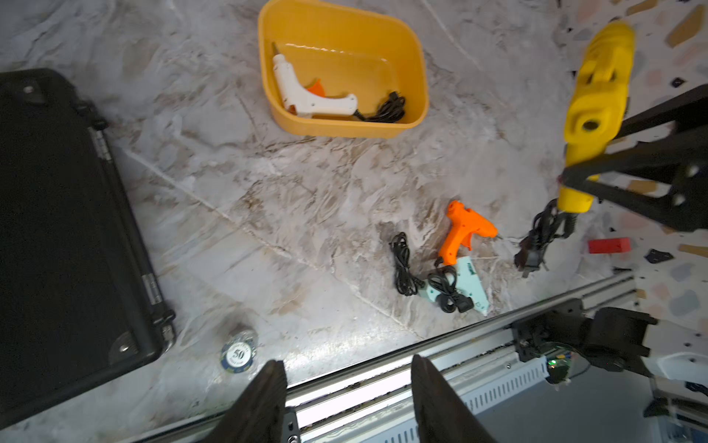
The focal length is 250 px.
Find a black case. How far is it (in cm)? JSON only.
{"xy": [87, 317], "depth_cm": 23.7}
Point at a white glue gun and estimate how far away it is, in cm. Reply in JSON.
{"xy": [303, 103], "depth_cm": 36.1}
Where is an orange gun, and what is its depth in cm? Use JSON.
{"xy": [470, 223], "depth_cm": 43.8}
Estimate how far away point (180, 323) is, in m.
0.311
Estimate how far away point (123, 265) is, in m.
0.252
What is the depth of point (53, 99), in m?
0.243
